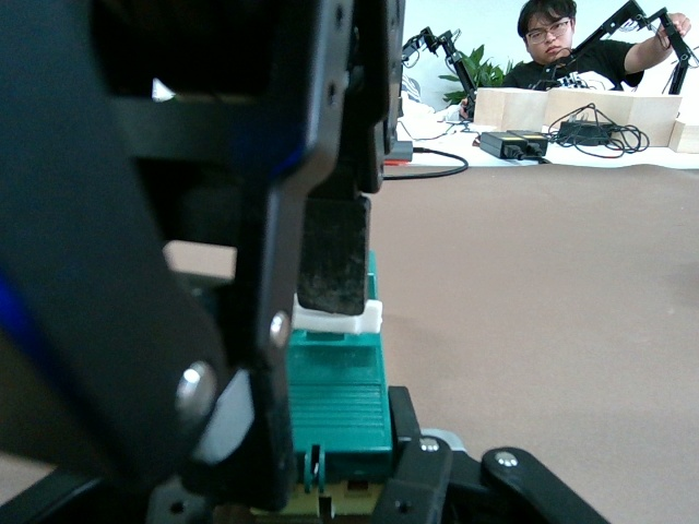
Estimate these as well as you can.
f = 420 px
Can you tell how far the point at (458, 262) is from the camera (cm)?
30 centimeters
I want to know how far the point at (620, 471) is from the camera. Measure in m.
0.14 meters
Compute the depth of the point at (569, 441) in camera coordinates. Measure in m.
0.16 meters
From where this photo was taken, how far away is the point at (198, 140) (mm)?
67 millimeters
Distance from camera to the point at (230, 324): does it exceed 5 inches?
no
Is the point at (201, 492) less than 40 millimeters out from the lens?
no
